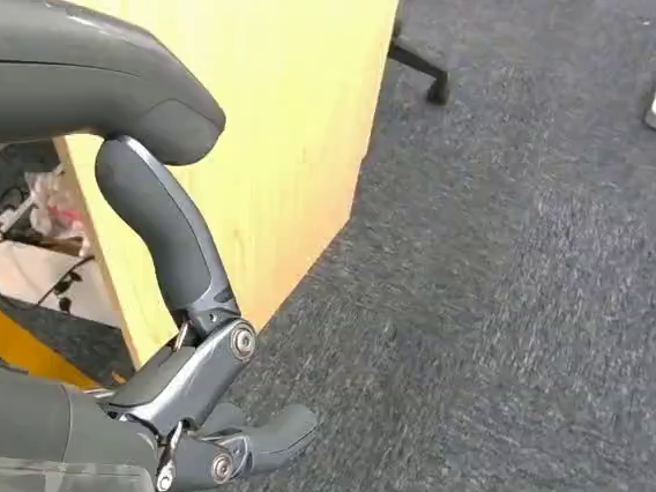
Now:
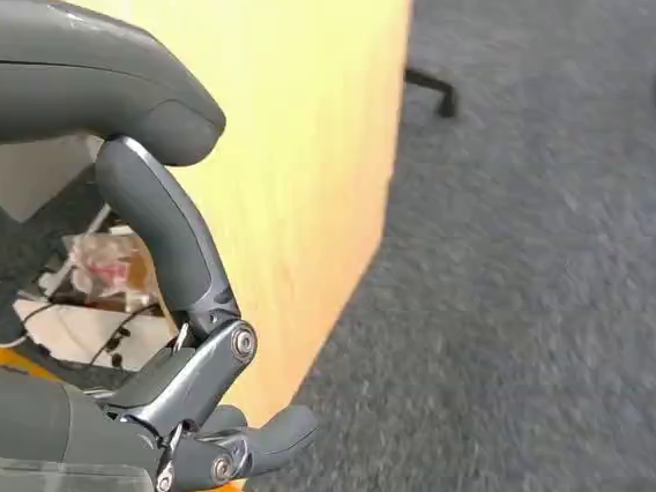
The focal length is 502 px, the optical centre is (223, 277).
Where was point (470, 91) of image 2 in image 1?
[463, 81]
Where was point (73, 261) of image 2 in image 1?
[33, 199]
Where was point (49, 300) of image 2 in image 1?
[2, 236]
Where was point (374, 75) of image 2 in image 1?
[354, 44]
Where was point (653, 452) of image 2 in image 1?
[568, 451]
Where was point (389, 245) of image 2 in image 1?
[355, 224]
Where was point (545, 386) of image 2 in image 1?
[481, 379]
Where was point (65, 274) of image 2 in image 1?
[23, 211]
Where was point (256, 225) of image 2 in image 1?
[204, 179]
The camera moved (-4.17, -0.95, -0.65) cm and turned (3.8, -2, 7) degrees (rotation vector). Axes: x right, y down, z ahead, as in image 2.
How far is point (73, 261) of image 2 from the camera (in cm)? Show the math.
Same point in image 1: (33, 199)
Lens distortion: small
Corrected for the turn = (33, 199) rotated by (-3.8, 2, -7) degrees = (48, 256)
Shift in x = 48 - 73 = -25 px
Pixels from centre = 48 - 223 = -175 px
Depth = (focal length * move right - pixels from centre * move ahead) / shift = (502 * (-4.17) - (-175) * (-0.65)) / (-25) = (-2093.34 - 113.75) / (-25) = -2207.09 / (-25) = 88.3 cm
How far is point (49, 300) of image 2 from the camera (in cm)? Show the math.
Same point in image 1: (2, 236)
Lens distortion: small
Corrected for the turn = (2, 236) rotated by (-3.8, 2, -7) degrees = (22, 295)
Shift in x = 22 - 49 = -27 px
Pixels from centre = 22 - 223 = -201 px
Depth = (focal length * move right - pixels from centre * move ahead) / shift = (502 * (-4.17) - (-201) * (-0.65)) / (-27) = (-2093.34 - 130.65) / (-27) = -2223.99 / (-27) = 82.4 cm
